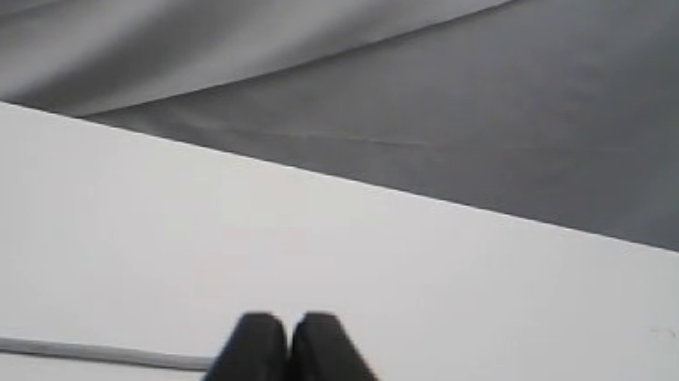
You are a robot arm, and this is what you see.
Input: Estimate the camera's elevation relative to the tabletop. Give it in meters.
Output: The camera is at 0.292 metres.
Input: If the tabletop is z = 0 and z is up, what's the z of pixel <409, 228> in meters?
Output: It's 0.000 metres up.
